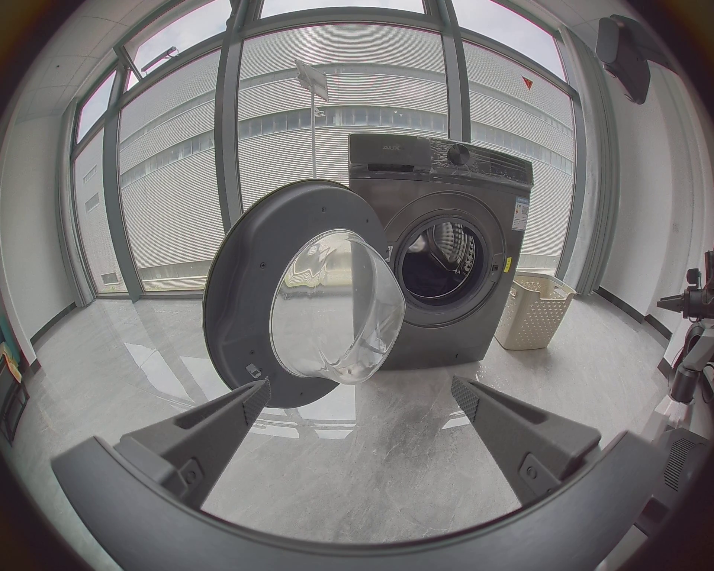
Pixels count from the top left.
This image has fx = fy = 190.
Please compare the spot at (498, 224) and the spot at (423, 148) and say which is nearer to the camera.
The spot at (423, 148)

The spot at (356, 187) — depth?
About 469 mm

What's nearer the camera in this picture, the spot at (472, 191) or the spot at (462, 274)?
The spot at (472, 191)

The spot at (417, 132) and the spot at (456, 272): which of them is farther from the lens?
The spot at (417, 132)

